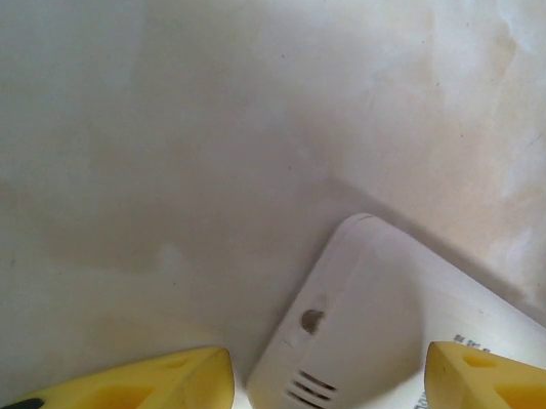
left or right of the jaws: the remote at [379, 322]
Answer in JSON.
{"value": "right"}
